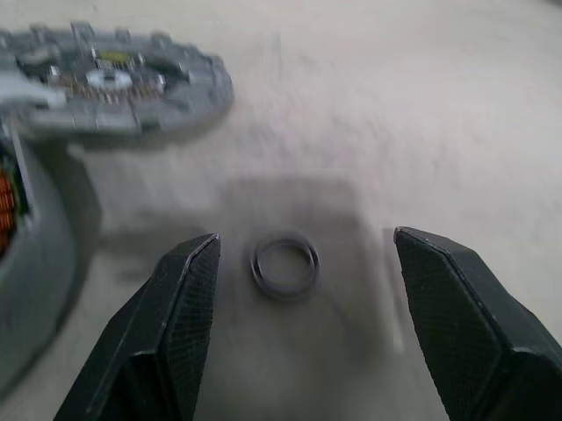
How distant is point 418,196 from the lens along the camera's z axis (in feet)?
0.43

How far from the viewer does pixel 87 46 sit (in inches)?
6.03

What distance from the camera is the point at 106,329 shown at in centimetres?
6.3

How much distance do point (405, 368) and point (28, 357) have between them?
0.313ft

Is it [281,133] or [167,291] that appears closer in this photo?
[167,291]

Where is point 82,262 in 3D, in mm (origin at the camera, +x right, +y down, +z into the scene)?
(-58, 16, 102)

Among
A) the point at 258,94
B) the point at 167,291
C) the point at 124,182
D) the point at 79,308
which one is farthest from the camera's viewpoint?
the point at 258,94

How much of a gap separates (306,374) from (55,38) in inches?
6.79

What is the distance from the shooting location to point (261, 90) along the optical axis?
15.9 centimetres

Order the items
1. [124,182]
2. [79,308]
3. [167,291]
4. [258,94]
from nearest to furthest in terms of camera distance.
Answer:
[167,291], [79,308], [124,182], [258,94]

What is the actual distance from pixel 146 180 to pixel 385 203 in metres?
0.09

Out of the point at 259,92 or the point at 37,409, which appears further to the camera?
the point at 259,92

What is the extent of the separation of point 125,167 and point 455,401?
0.395ft

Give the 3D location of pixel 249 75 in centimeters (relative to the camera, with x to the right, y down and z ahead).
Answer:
(-1.3, -6.5, 16.5)

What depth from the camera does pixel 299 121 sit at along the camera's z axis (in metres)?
0.15

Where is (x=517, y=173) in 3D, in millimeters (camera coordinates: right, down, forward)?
(99, -15, 141)

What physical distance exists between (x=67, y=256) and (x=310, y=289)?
68 millimetres

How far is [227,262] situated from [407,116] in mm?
108

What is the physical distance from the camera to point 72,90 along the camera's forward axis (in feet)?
0.41

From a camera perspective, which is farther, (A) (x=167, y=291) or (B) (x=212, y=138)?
(B) (x=212, y=138)

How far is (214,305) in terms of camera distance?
3.93 inches

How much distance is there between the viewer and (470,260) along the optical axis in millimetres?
74

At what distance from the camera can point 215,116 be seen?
0.478 feet
